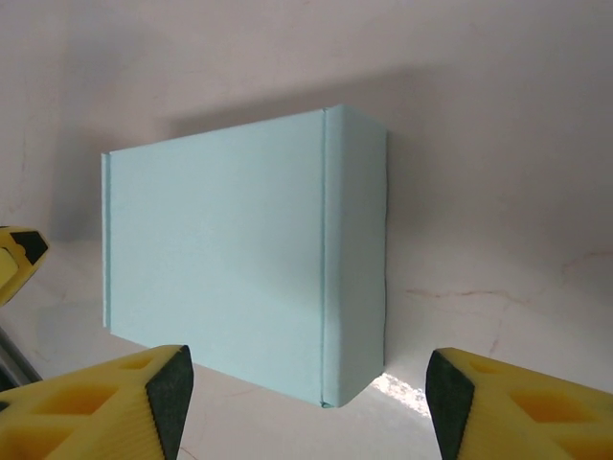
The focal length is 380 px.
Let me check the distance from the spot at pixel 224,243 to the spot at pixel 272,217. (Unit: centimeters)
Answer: roughly 2.8 centimetres
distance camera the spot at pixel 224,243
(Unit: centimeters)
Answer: The depth is 15.4 centimetres.
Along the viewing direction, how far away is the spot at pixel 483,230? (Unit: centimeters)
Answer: Somewhere near 13.6 centimetres.
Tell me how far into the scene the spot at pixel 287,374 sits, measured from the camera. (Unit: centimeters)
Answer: About 13.7 centimetres from the camera.
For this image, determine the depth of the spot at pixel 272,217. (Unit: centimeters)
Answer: Depth: 14.0 centimetres.
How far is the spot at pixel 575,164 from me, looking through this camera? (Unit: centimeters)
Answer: 11.9 centimetres from the camera.
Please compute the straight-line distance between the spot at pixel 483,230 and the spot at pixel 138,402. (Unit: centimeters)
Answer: Somewhere around 12.1 centimetres.
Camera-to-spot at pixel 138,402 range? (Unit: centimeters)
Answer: Depth: 6.7 centimetres.
